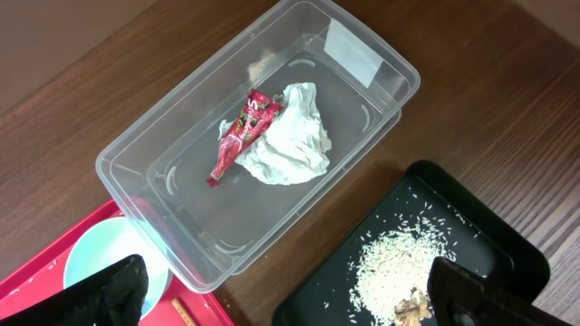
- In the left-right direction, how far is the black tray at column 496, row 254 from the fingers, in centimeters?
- Right 26 cm.
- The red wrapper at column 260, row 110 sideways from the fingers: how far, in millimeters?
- Left 37 mm.
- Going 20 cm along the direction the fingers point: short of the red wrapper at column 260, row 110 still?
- Yes.
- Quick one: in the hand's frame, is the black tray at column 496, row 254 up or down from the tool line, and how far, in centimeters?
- Down 18 cm.
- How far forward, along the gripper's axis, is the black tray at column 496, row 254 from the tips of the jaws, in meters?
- About 0.21 m.
